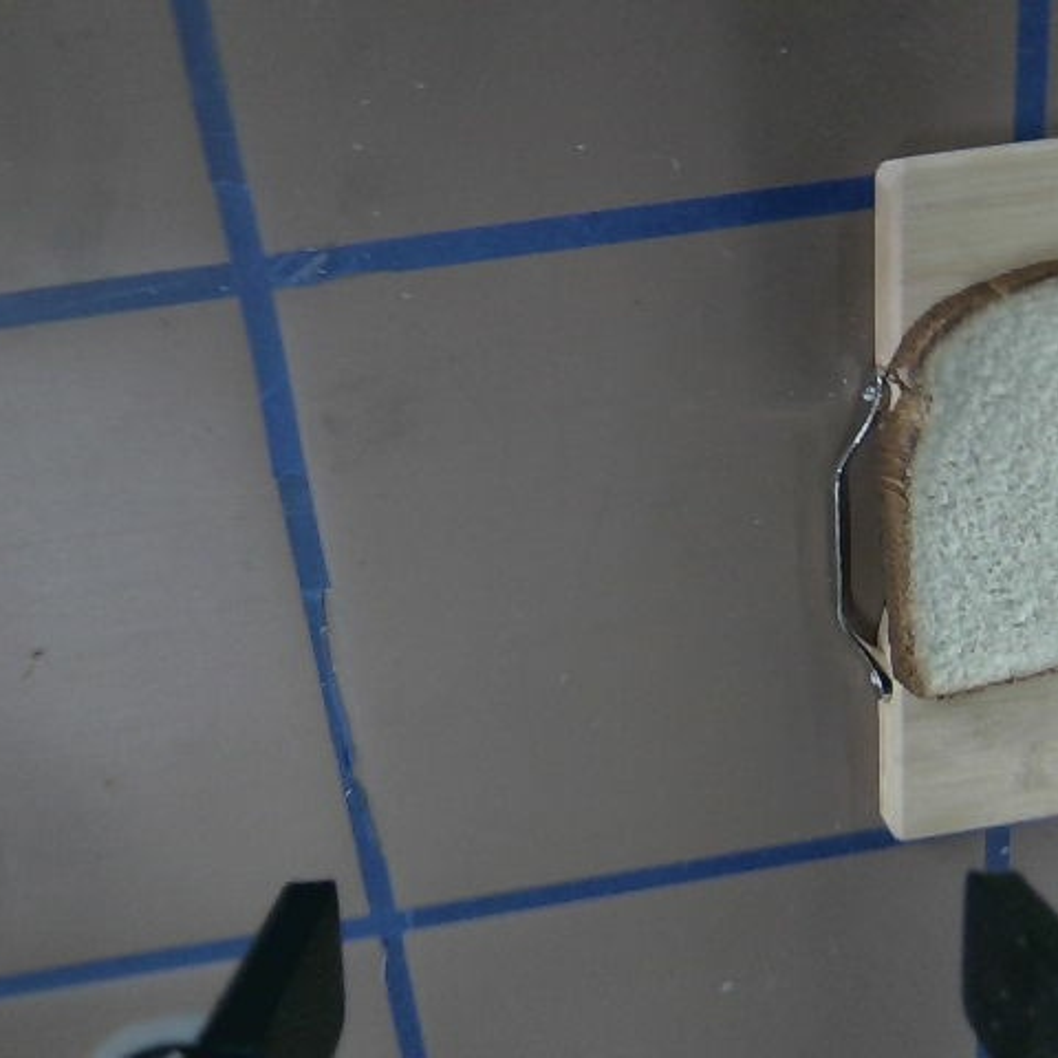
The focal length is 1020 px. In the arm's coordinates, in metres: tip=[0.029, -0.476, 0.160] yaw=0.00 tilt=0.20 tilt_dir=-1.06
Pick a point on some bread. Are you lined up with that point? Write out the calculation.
Bread: pixel (1045, 435)
Spot straight below the gripper: (548, 556)
Gap right in the picture ≈ 0.152 m
Gap up in the picture ≈ 0.042 m
Picture right, in the arm's axes = (cos(yaw), sin(yaw)) = (cos(0.00), sin(0.00)) = (1.000, 0.000)
Picture up, in the arm's axes = (-sin(yaw), cos(yaw)) = (0.000, 1.000)
Move = gap right · picture right + gap up · picture up = 0.152 · (1.000, 0.000) + 0.042 · (0.000, 1.000) = (0.152, 0.042) m
Goal = tip + move = (0.029, -0.476) + (0.152, 0.042) = (0.181, -0.434) m
Distance to move = √(0.152² + 0.042²) = 0.158 m
Lined up (within 0.02 m)? 0.158 ≥ 0.02, so no
